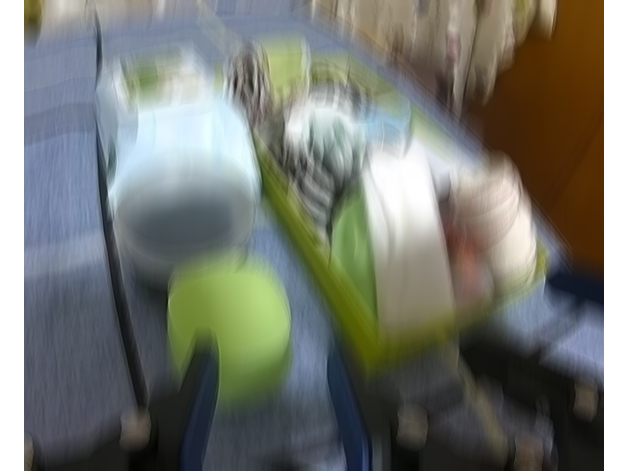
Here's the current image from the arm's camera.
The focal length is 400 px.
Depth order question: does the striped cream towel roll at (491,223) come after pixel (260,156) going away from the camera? No.
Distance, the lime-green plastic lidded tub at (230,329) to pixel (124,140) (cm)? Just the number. 14.9
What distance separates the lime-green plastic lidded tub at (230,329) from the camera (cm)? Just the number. 14.6
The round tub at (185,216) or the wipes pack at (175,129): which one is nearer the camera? round tub
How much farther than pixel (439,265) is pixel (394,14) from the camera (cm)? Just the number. 63.0
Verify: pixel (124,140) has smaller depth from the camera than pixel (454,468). No.
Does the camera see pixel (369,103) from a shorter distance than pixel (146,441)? No.
